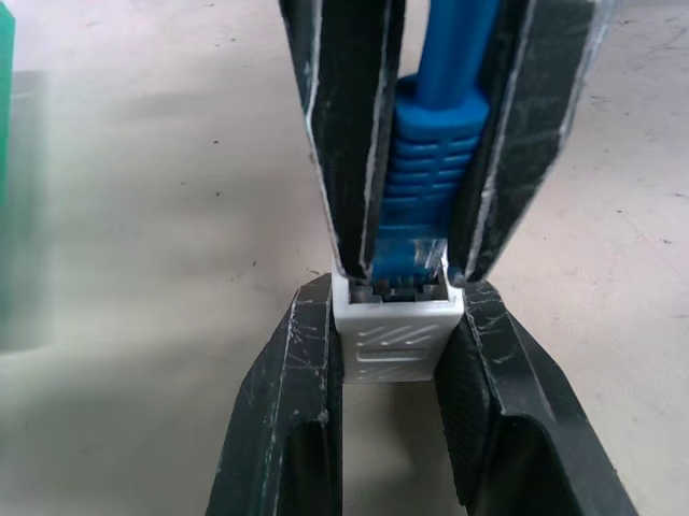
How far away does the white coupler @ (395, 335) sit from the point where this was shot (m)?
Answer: Approximately 0.076 m.
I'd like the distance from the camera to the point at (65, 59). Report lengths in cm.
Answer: Approximately 18.0 cm.
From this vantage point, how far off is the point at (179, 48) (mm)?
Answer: Approximately 181 mm.
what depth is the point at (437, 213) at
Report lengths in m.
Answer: Approximately 0.061 m.
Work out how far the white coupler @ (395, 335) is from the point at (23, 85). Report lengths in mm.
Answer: Approximately 189 mm.
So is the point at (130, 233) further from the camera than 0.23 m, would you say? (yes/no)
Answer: No.
